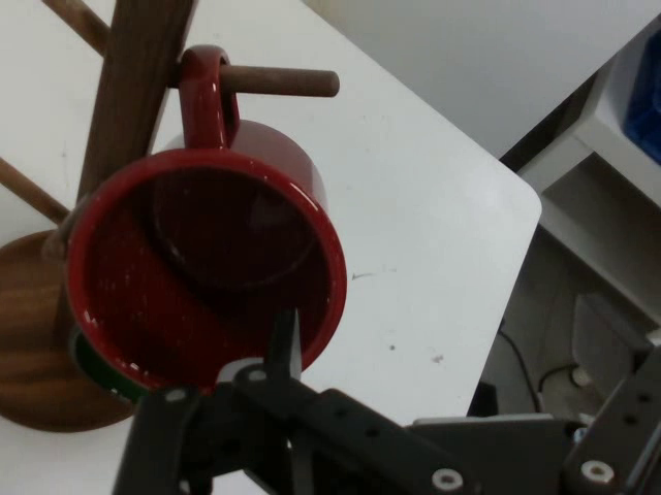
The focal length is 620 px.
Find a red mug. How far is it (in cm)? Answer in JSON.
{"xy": [208, 237], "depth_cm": 30.8}
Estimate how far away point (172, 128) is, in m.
0.549
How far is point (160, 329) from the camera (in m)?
0.272
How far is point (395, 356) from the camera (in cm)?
53.7
